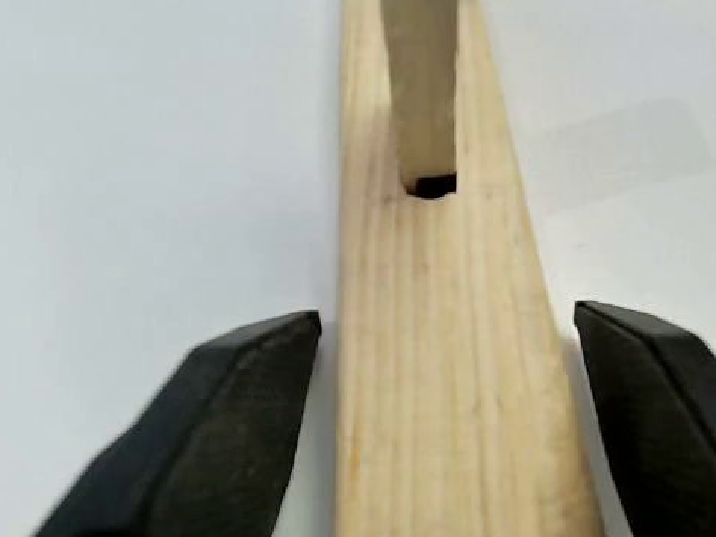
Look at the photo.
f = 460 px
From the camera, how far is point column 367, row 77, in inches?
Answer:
4.4 inches.
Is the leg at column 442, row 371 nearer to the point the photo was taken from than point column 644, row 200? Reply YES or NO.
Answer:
YES.
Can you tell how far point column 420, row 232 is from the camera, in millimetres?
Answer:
90 millimetres.
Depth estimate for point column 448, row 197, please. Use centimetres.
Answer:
9.3 centimetres.
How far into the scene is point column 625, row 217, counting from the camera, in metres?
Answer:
0.114 metres.
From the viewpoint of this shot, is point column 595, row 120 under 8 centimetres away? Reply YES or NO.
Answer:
NO.
